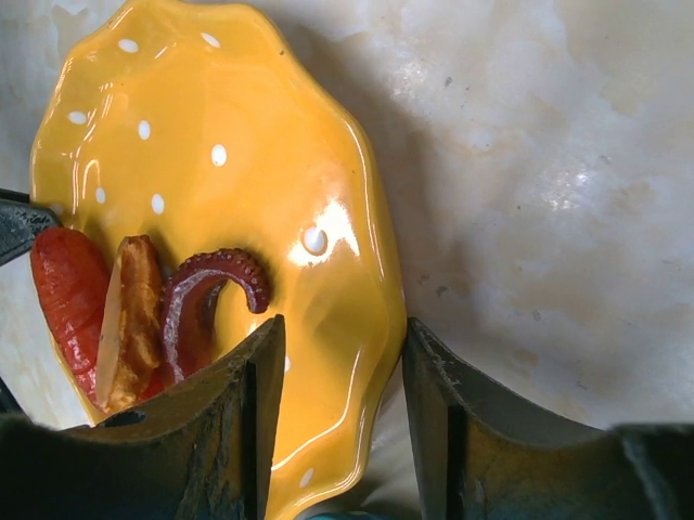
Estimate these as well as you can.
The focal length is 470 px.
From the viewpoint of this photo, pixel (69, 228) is 9 in away.
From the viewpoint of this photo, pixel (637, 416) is 5 in away.
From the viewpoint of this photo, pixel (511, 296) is 5 in away.
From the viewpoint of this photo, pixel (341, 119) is 5 in away.
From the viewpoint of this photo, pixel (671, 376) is 4 in away.
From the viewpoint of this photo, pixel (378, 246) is 5 in away.
